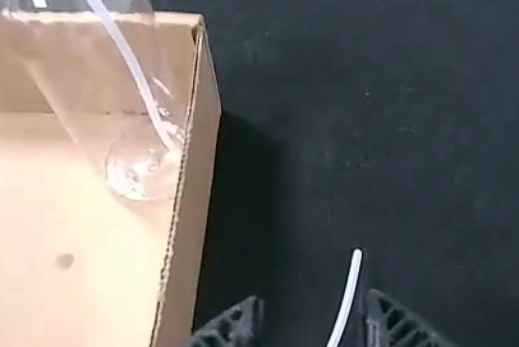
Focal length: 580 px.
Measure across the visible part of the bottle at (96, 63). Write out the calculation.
True size ~ 3.8 cm
Opposite edges: (36, 83), (160, 42)
Apparent size = sqrt((160 - 36)**2 + (83 - 42)**2) = 131 px
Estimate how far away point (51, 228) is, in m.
0.23
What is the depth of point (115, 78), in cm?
17.0
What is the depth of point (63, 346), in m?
0.21
